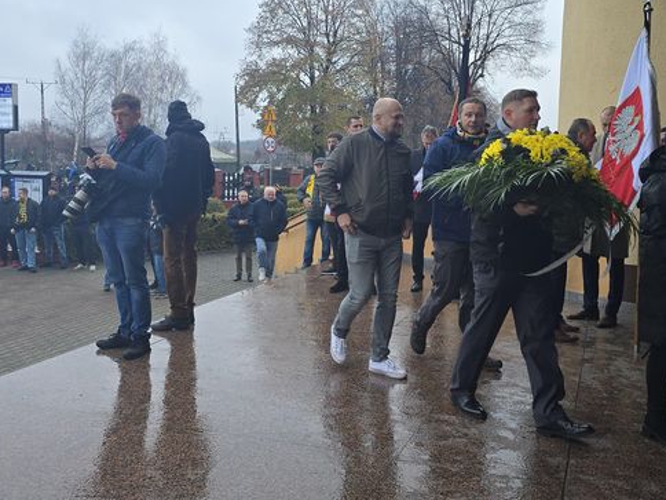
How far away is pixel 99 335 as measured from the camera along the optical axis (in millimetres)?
9837

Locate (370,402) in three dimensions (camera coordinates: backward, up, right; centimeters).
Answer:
(-460, -96, 24)

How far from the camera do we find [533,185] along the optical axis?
153 inches

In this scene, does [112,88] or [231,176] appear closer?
[231,176]

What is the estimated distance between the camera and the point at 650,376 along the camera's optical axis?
397 cm

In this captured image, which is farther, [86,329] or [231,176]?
[231,176]

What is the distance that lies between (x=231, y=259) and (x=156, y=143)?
12936 millimetres

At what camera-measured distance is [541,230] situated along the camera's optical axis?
4.05 metres

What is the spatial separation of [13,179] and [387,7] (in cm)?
3904

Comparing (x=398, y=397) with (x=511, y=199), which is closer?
(x=511, y=199)

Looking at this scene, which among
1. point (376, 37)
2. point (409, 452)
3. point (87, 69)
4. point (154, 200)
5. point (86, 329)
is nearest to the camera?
point (409, 452)

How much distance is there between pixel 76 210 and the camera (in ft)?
18.1

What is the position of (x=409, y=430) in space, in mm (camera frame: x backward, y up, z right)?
(-4122, -1020, 434)

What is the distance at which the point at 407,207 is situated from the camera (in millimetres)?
5075

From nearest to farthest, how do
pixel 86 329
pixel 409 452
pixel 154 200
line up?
1. pixel 409 452
2. pixel 154 200
3. pixel 86 329

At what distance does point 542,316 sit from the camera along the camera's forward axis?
4066mm

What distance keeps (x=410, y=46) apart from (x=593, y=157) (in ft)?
140

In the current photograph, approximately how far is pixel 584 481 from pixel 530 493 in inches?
12.8

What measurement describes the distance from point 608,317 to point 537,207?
3.37 meters

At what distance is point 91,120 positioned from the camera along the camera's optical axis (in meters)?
51.3

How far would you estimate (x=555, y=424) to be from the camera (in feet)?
13.1

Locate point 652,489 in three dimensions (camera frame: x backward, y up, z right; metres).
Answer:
(-3.40, -1.13, 1.51)

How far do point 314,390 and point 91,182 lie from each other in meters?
2.32
